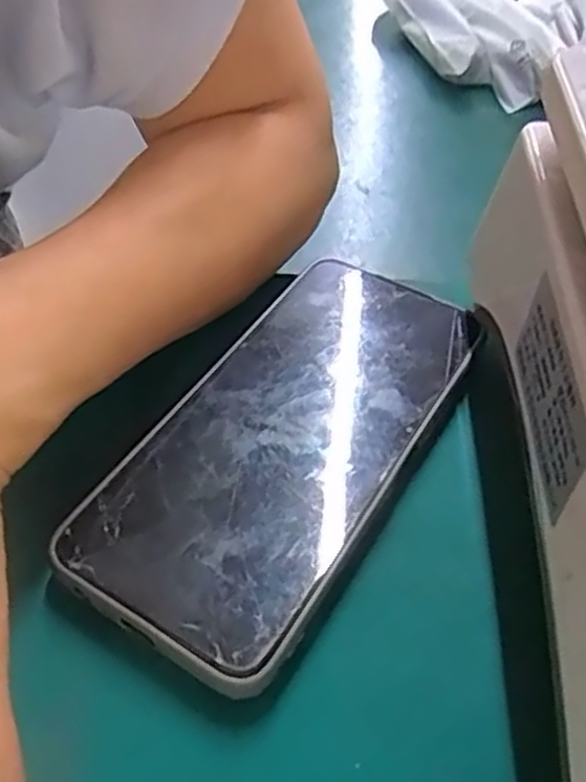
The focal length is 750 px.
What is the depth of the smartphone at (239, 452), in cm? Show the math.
Edges: (402, 283), (152, 646)
Physical span parallel to the image plane ≈ 14.5 cm
Span in pixels = √((402 − 152)² + (646 − 283)²) = 441 px
Distance from the camera = focal length × physical span / span in pixels = 750 × 14.5 / 441 = 24.7 cm
